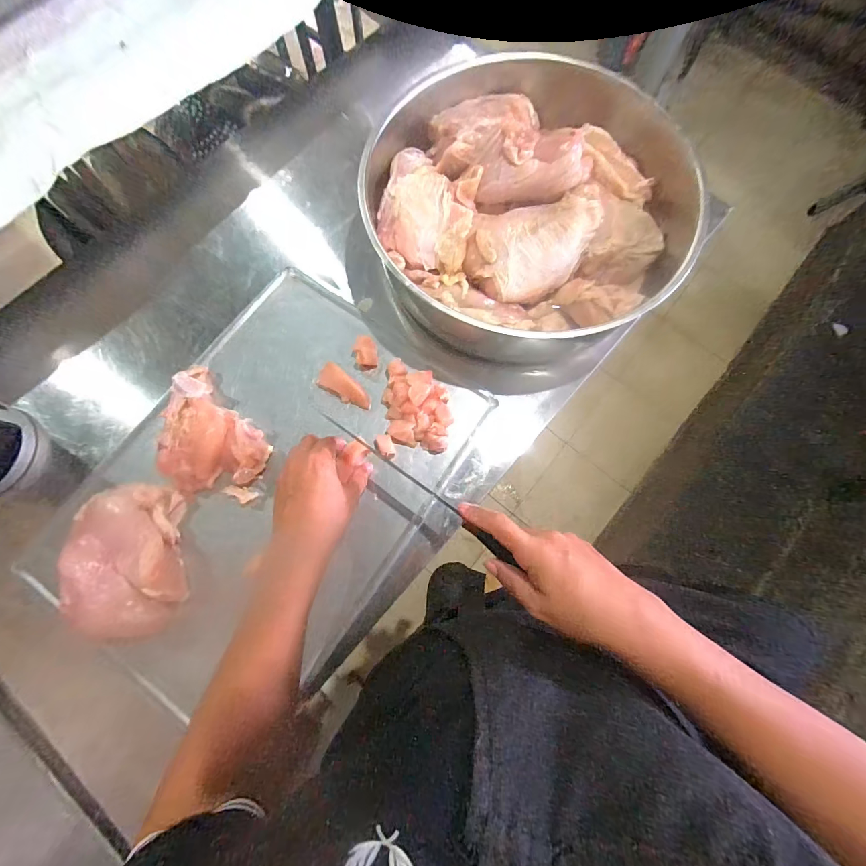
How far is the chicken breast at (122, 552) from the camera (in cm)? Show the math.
Edge pixels: (122, 485), (122, 639)
Actual size ≈ 15.5 cm
Size in pixels = 639 − 485 = 154 px
Focal length ≈ 380 px
Depth = focal length × actual size ÷ size in pixels = 380 × 15.5 ÷ 154 = 38.2 cm
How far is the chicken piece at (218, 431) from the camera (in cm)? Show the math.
Edge pixels: (194, 366), (194, 497)
Actual size ≈ 14.2 cm
Size in pixels = 497 − 366 = 131 px
Depth = focal length × actual size ÷ size in pixels = 380 × 14.2 ÷ 131 = 41.2 cm
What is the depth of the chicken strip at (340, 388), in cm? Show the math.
Edge pixels: (319, 372), (370, 404)
Actual size ≈ 7.0 cm
Size in pixels = √((370 − 319)² + (404 − 372)²) = 60 px
Depth = focal length × actual size ÷ size in pixels = 380 × 7.0 ÷ 60 = 44.3 cm
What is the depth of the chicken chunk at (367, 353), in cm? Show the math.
Edge pixels: (365, 335), (365, 371)
Actual size ≈ 4.3 cm
Size in pixels = 371 − 335 = 36 px
Depth = focal length × actual size ÷ size in pixels = 380 × 4.3 ÷ 36 = 45.4 cm
